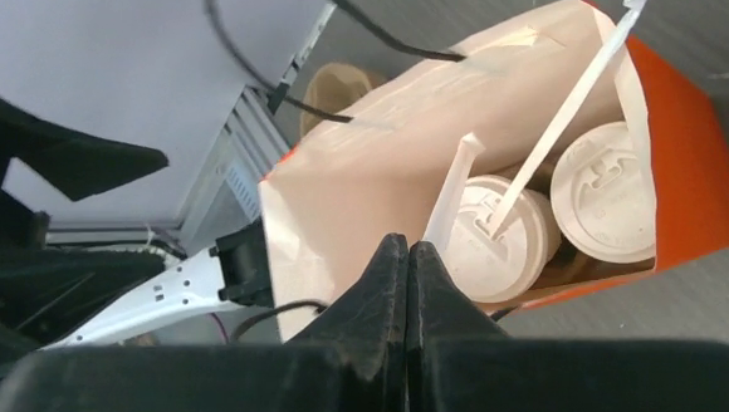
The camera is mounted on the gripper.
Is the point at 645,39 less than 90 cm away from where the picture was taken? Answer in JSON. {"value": true}
